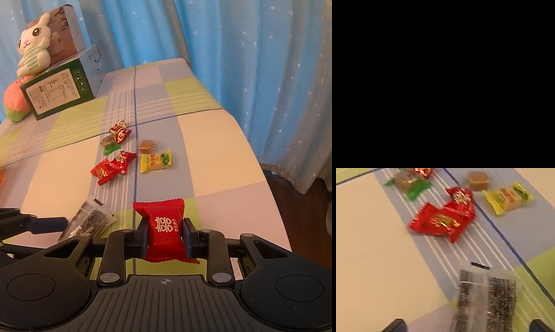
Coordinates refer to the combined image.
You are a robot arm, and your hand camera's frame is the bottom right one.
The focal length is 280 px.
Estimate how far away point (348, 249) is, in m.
0.22
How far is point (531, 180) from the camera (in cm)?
30.3
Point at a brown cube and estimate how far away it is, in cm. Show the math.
Location: (479, 180)
Endpoints: (466, 181), (490, 181)
Size in pixels = 490 - 466 = 24 px
Physical size ≈ 2.4 cm
Depth = focal length · physical size / size in pixels = 280 · 2.4 / 24 = 28.0 cm
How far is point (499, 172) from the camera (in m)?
0.30
